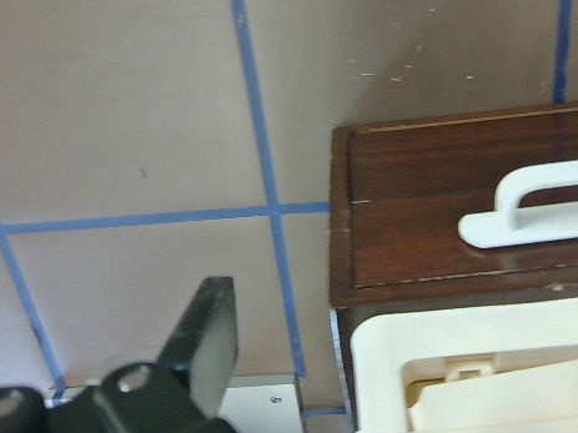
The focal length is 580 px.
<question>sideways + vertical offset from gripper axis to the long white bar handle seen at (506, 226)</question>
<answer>5.8 centimeters to the right and 3.9 centimeters down</answer>
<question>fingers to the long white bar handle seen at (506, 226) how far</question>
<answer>approximately 16.3 centimeters</answer>
